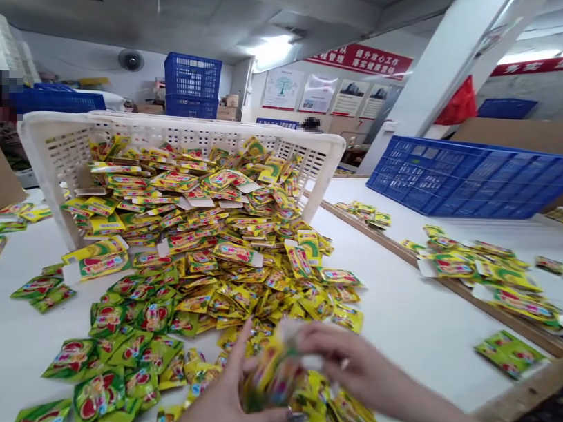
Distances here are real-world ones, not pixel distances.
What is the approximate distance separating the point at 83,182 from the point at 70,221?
139 millimetres

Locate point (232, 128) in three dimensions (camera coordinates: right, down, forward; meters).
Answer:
(-0.092, -0.206, 0.382)

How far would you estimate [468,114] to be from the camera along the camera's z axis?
1.74 metres

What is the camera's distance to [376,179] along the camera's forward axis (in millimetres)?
1535

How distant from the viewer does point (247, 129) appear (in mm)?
395

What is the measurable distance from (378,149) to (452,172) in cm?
115.4

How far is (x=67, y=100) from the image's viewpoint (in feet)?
4.72

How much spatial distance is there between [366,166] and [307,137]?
1943 mm

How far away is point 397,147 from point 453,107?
2.553 feet

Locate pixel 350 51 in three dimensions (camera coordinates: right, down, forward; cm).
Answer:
(133.3, -418.5, 434.1)

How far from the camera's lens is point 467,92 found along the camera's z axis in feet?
5.33

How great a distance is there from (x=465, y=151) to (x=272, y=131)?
1.02 m

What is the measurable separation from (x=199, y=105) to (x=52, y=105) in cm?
137.1

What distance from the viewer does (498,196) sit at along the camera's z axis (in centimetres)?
133.6

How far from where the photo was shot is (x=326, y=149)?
0.57 metres

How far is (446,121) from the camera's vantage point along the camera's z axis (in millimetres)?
1853

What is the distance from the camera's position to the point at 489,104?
17.282ft

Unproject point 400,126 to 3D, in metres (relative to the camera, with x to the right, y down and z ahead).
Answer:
(0.969, -0.948, 2.011)
